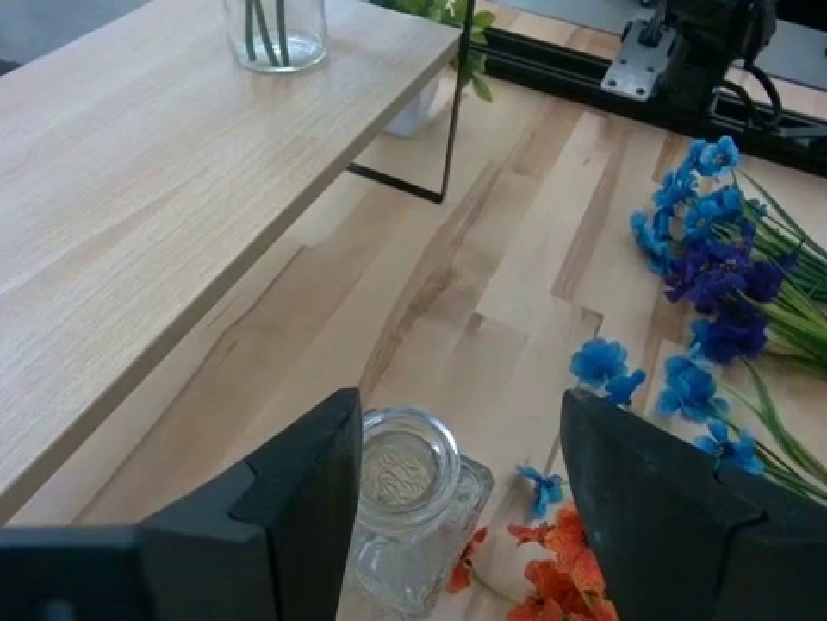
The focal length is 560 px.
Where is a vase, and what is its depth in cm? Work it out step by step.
Pixel: (276, 26)
Edges: (228, 37), (326, 37)
Apparent size = 326 - 228 = 98 px
Actual size: about 5.6 cm
Depth = focal length * actual size / apparent size = 560 * 5.6 / 98 = 32.0 cm
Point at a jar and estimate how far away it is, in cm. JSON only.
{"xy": [426, 485], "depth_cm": 19.6}
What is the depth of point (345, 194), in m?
0.479
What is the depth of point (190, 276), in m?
0.221
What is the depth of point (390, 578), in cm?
20.2
